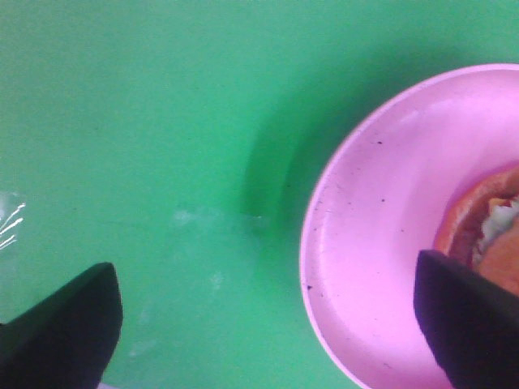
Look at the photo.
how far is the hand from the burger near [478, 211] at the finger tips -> Approximately 6.9 in.
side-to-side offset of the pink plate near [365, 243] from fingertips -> That's 2.6 in to the right.
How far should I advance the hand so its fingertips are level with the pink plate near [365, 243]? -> Approximately 4.5 in.
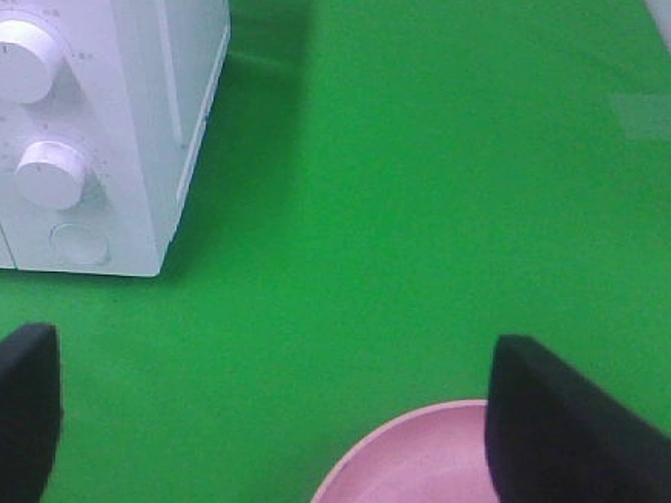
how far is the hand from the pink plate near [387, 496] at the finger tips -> Approximately 11.4 in.
